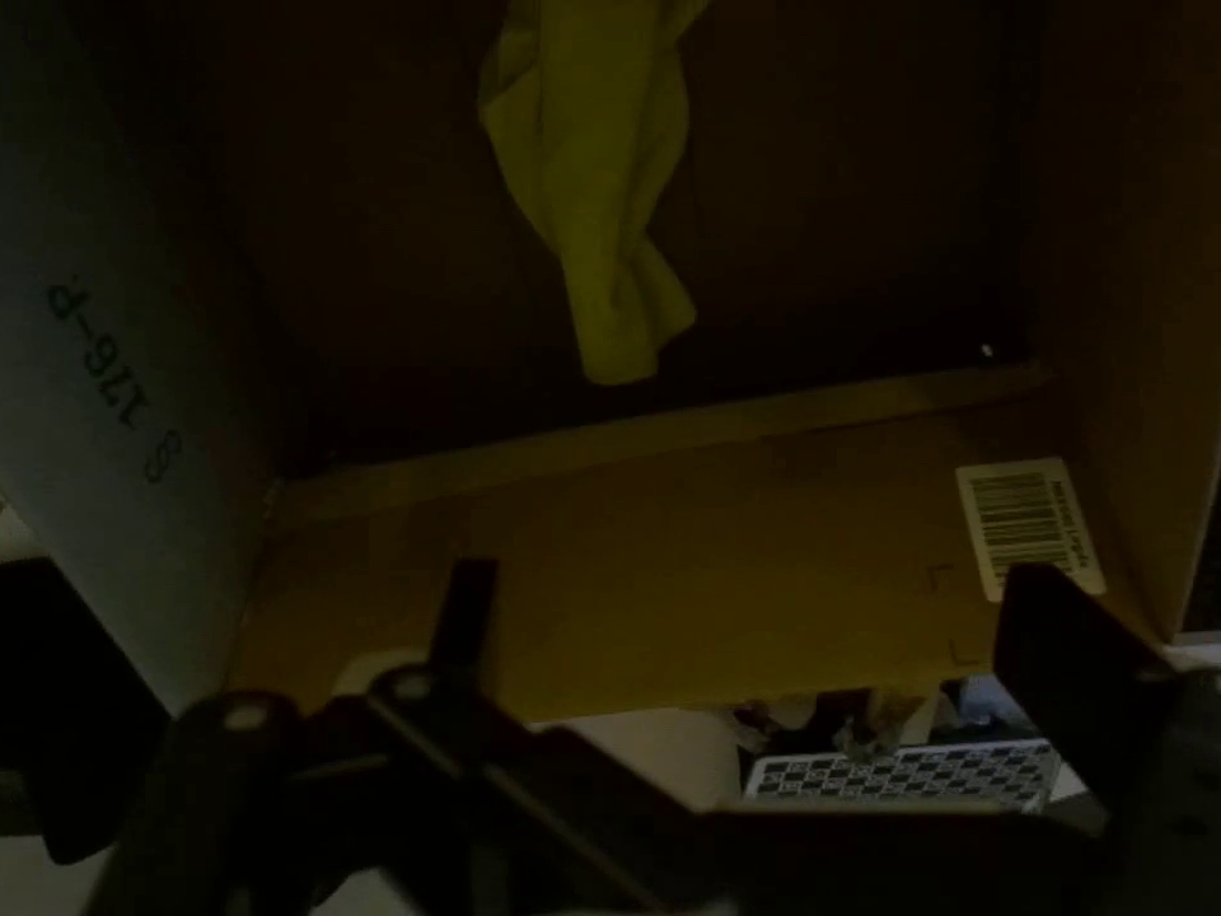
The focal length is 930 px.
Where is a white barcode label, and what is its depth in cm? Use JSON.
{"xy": [1023, 515], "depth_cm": 43.2}
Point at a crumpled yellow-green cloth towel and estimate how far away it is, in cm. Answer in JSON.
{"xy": [590, 164], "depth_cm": 47.7}
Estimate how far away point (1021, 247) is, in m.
0.502
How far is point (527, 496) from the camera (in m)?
0.513
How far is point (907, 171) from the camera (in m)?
0.519
